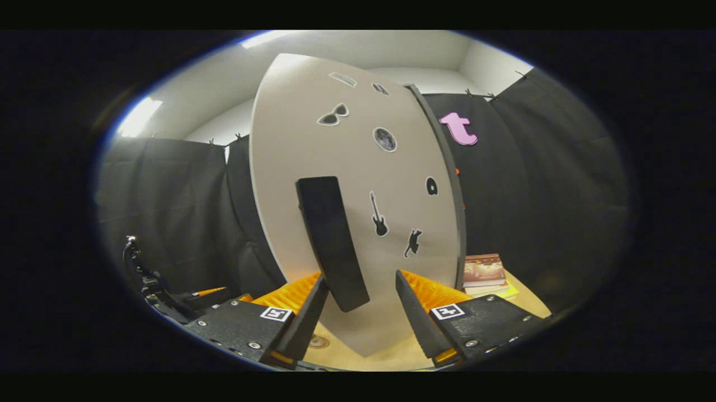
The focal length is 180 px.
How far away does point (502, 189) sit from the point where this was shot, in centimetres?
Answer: About 78.2 cm.
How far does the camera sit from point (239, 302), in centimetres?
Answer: About 6.8 cm.
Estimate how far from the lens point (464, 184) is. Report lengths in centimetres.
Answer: About 85.5 cm.
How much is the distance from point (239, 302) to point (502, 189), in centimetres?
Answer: About 115.2 cm.
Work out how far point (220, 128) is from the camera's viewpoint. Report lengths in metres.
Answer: About 1.036 m.
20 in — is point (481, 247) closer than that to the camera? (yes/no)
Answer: No.
